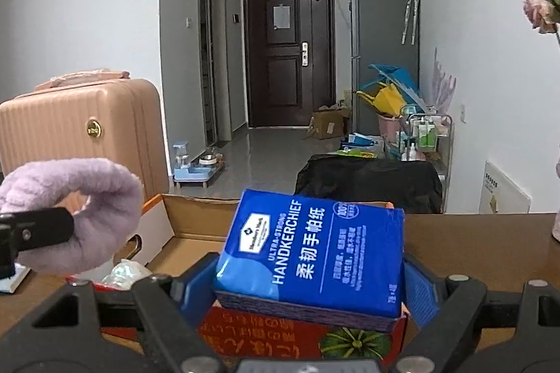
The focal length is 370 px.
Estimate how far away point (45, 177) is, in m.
0.15
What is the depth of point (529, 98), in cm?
101.2
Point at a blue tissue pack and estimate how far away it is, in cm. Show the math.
Position in the image: (314, 251)
Opposite edges: (223, 247), (401, 271)
Size in pixels = √((401 − 223)² + (271 − 247)²) = 180 px
Real size ≈ 6.5 cm
Distance = focal length × real size ÷ size in pixels = 370 × 6.5 ÷ 180 = 13.4 cm
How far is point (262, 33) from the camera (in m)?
4.50
